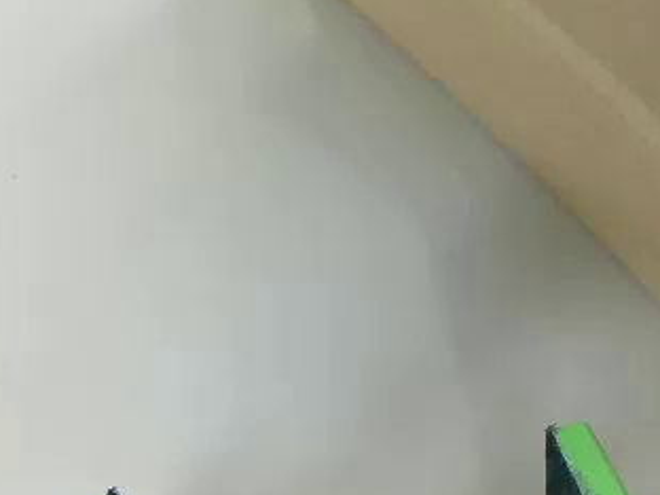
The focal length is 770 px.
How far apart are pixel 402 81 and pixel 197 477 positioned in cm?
14.9

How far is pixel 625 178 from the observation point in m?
0.173

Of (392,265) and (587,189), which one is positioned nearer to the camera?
(587,189)

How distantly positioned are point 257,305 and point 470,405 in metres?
0.077

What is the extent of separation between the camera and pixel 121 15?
0.268 metres

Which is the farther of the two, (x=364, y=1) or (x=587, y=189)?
(x=364, y=1)

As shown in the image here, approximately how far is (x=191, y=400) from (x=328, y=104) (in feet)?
0.359

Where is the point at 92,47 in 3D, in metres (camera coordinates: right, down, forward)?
(-0.088, -0.074, 0.269)

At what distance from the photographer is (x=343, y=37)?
0.840 feet

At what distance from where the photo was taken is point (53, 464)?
25.5 centimetres

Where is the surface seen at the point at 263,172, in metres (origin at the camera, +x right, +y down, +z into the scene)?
(-0.022, -0.025, 0.255)

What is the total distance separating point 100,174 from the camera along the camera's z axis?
263mm

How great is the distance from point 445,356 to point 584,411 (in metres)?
0.049

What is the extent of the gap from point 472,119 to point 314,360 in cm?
9.4

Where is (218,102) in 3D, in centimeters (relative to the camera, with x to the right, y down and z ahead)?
(-3.8, -5.0, 26.0)

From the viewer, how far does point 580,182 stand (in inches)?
8.17

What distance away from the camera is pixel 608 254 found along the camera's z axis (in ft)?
0.777

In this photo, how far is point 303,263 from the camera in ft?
0.821

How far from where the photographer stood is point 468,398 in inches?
9.41

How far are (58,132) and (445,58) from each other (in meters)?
0.143
